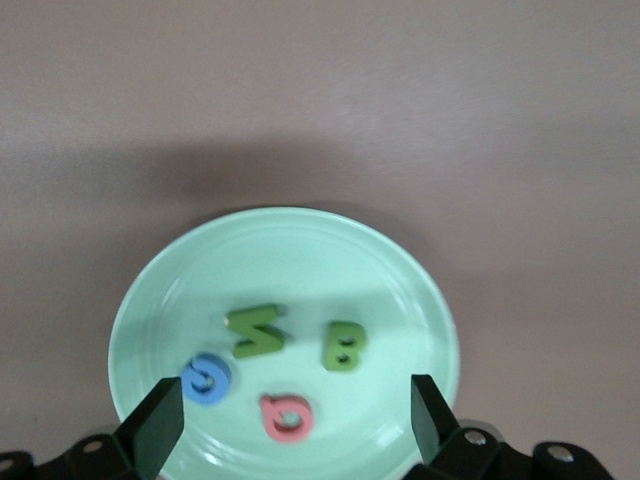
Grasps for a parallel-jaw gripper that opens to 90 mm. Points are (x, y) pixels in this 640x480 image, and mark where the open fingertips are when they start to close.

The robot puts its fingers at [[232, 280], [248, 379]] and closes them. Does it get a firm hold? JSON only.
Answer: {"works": true}

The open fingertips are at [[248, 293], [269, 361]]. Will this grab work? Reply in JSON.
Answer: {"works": true}

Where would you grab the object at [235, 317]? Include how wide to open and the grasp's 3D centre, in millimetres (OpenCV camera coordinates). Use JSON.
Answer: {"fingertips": [[246, 293], [261, 364]], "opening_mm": 47, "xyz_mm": [-41, 54, 235]}

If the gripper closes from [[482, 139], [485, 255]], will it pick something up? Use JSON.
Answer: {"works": false, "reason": "misses"}

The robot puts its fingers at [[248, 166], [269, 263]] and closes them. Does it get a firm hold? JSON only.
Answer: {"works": true}

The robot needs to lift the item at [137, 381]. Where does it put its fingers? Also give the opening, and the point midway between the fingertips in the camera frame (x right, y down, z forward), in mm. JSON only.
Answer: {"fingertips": [[274, 182], [278, 248]], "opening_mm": 37, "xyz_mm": [-25, -14, 212]}

